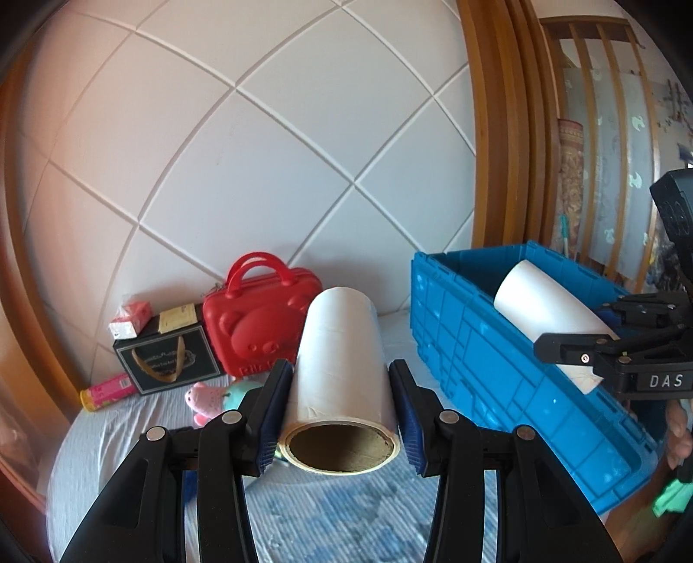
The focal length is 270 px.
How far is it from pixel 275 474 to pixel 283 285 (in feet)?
1.347

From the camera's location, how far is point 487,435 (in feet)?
0.228

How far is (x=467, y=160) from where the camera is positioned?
2.614ft

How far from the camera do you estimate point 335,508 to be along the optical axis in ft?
1.167

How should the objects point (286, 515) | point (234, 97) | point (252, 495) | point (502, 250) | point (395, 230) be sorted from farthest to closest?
1. point (395, 230)
2. point (502, 250)
3. point (234, 97)
4. point (252, 495)
5. point (286, 515)

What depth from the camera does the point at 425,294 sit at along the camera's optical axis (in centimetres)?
51.6

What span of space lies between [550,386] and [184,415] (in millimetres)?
731

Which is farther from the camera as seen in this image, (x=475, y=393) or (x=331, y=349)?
(x=475, y=393)

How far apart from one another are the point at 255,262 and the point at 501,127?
891mm

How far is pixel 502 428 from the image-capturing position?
1.021 feet

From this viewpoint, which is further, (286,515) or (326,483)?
(326,483)

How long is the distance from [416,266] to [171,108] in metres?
0.713

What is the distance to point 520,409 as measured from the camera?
27.4 centimetres

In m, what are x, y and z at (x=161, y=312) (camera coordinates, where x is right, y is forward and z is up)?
(-0.486, 0.599, -0.045)

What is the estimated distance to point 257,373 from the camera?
0.671m

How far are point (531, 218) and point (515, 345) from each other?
0.837 m

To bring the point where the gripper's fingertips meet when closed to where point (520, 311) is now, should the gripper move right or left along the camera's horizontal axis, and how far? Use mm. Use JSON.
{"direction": "right", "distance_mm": 118}

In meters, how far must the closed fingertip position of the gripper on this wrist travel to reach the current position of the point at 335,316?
0.025

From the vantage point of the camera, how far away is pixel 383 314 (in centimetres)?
91.5

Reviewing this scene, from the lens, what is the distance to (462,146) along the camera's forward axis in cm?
76.7

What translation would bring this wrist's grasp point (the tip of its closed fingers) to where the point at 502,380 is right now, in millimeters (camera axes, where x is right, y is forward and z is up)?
(225, 182, -83)

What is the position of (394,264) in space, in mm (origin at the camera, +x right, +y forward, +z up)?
(172, 863, 104)

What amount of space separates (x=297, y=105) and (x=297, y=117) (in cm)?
3.3

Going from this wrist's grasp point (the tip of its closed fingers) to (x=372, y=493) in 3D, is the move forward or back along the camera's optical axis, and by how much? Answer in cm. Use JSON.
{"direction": "forward", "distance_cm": 24.9}

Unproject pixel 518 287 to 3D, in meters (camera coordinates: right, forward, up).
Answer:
(0.118, 0.151, 0.006)

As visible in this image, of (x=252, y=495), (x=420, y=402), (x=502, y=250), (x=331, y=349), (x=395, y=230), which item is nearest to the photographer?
(x=420, y=402)

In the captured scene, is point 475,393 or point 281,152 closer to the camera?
point 475,393
